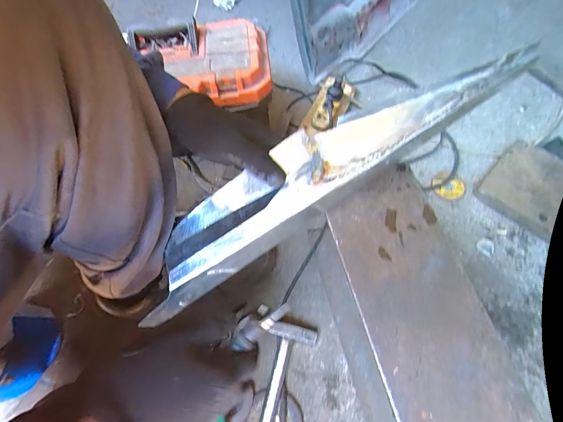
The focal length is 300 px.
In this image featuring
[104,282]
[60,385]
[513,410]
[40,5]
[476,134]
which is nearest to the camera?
[40,5]

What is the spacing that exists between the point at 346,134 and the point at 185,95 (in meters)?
0.18

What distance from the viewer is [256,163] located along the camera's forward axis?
0.31 metres

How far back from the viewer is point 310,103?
0.79m

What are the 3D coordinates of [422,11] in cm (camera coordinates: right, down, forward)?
(42.6, -60.2, 90.8)

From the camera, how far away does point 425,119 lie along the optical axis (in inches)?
12.81

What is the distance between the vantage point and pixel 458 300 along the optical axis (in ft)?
1.01

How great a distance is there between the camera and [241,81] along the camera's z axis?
544mm

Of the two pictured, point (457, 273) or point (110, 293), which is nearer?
point (457, 273)

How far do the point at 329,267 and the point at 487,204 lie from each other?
0.35 m

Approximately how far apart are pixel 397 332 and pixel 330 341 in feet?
0.84

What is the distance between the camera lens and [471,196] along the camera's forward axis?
2.082 ft

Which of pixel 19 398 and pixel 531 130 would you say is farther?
pixel 531 130

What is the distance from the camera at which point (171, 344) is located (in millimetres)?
282

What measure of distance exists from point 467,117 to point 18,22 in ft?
2.68

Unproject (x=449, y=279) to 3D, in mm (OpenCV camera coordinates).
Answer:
(179, 73, 320)

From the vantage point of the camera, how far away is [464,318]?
30.3 centimetres

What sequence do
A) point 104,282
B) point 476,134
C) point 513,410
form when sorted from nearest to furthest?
point 513,410 < point 104,282 < point 476,134

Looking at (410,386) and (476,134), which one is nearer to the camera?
(410,386)

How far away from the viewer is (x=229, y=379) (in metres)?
0.28

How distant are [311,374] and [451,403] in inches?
10.96

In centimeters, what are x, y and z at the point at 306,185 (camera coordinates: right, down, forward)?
(2.7, -2.7, 32.1)

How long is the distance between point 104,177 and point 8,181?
0.06 metres
